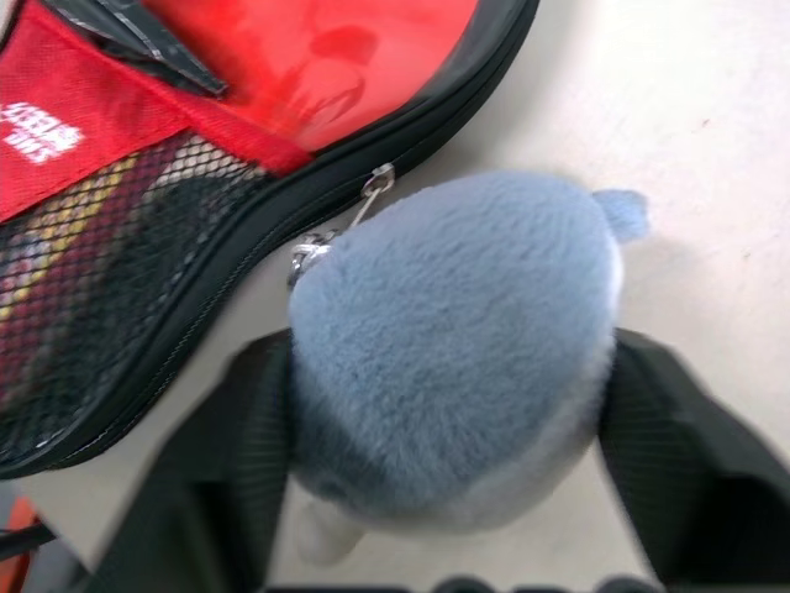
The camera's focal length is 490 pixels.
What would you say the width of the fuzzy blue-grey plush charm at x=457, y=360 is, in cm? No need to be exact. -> 5
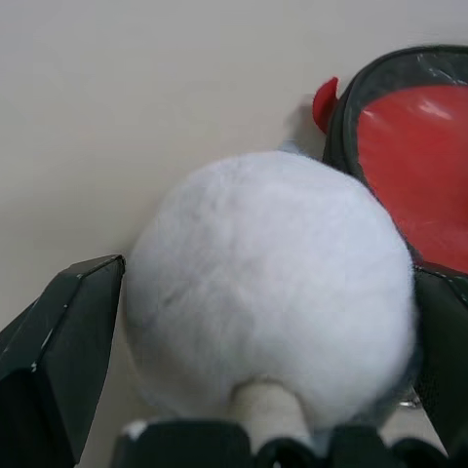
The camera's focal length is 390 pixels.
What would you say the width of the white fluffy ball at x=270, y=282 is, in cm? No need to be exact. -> 6
